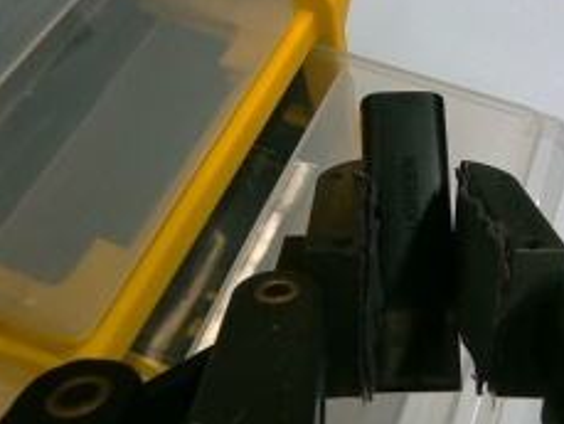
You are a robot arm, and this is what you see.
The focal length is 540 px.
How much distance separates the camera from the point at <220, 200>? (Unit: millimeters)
Estimated at 171 millimeters.

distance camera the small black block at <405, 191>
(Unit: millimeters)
I'd estimate 91 millimeters.

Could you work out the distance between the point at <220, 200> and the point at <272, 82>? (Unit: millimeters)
It comes to 40 millimeters.

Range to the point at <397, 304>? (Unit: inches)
Its depth is about 3.4 inches.

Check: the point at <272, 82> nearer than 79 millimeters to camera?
no

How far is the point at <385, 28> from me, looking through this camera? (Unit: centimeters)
Depth: 31.6 centimeters.

